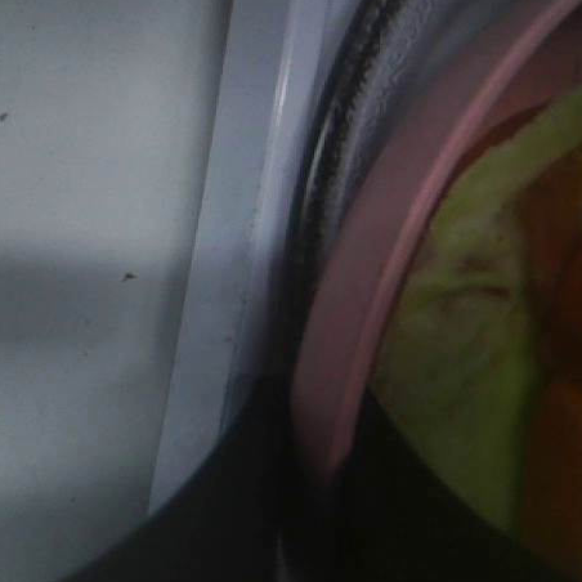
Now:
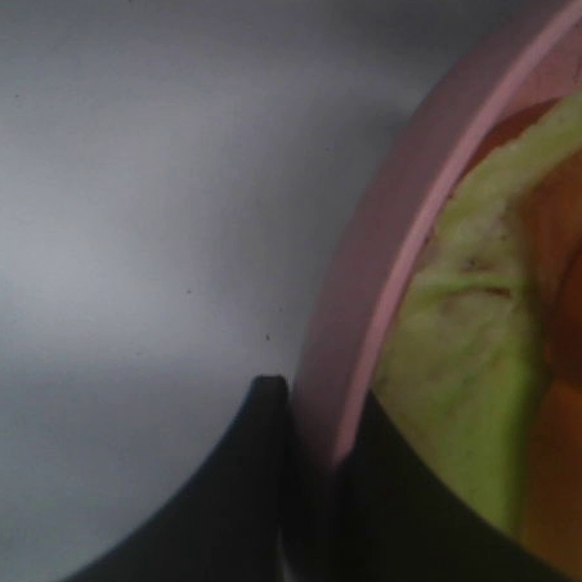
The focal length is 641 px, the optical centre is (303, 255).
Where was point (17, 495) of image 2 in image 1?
out of view
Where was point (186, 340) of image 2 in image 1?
out of view
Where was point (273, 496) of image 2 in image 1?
on the gripper
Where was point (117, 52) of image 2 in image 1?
out of view
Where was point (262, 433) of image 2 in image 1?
on the gripper
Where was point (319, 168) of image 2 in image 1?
out of view
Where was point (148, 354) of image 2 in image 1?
out of view
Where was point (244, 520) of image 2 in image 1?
on the gripper
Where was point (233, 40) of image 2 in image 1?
out of view
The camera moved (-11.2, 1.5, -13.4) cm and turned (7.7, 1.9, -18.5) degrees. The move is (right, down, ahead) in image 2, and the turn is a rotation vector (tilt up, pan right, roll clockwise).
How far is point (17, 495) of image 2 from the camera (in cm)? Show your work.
In image 1: out of view, so can't triangulate
Depth: about 21.8 cm
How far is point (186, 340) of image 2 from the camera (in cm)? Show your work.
In image 1: out of view, so can't triangulate
Depth: about 23.8 cm
